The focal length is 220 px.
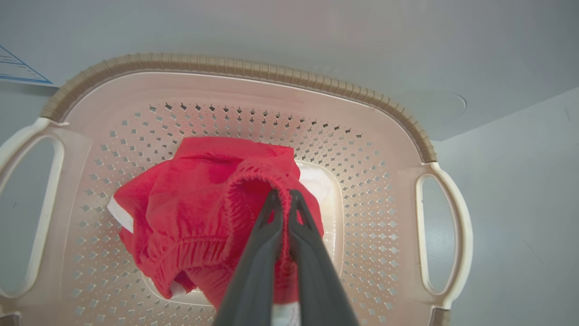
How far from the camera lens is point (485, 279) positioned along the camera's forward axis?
33.8 centimetres

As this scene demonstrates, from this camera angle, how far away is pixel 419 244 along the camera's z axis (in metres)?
0.162

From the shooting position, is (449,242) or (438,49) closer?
(438,49)

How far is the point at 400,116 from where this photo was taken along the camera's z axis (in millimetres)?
176

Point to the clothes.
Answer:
(199, 212)

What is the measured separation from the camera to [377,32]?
0.176 m

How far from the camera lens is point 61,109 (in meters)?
0.145

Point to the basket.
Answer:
[253,69]

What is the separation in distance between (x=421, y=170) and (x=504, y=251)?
34.7cm

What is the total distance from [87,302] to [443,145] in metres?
0.482

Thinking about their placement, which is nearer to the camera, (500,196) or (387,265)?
(387,265)

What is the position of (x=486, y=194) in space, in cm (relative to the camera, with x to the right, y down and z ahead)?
(33.5, 3.3, 37.2)

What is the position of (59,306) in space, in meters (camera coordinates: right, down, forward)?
(-0.154, 0.086, 0.135)

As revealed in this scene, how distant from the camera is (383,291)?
17.8 centimetres

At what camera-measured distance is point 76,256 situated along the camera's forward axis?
159 millimetres

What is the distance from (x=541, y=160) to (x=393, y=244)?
0.503 metres

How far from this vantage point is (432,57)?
203 millimetres

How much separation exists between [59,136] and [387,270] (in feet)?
0.877
